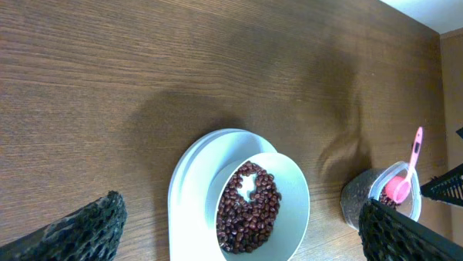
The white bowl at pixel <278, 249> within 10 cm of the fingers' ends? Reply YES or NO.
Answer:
NO
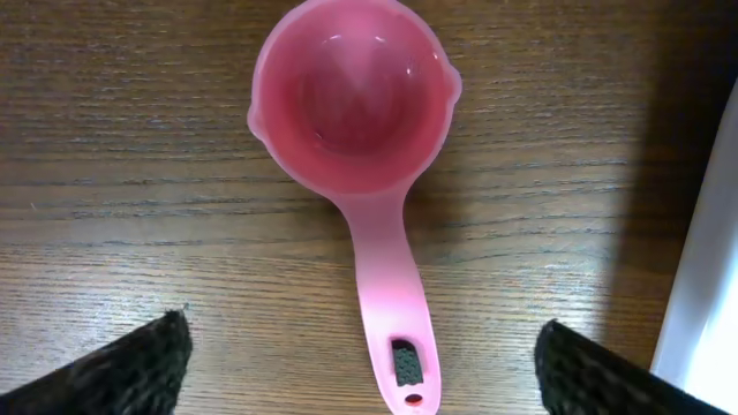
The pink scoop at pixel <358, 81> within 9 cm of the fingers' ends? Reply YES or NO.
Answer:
YES
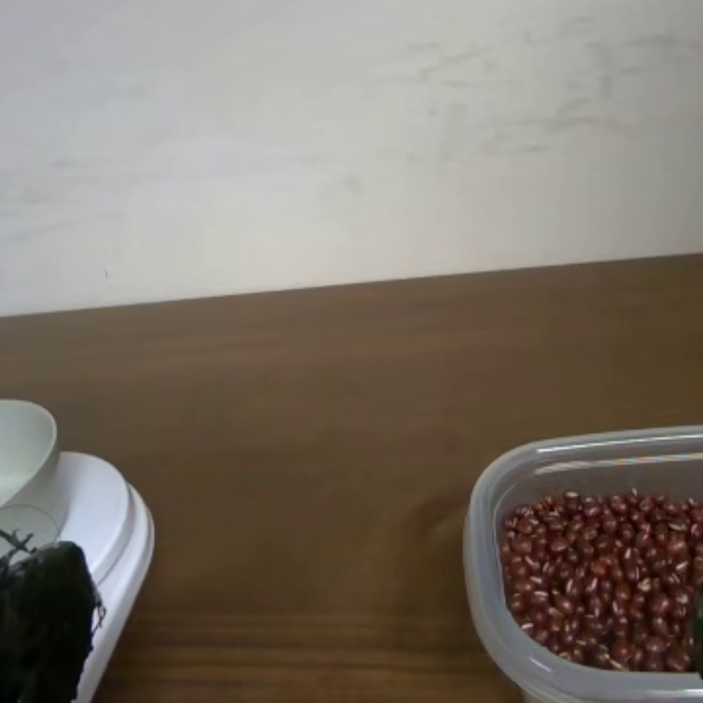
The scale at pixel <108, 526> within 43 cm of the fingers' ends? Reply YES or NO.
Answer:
YES
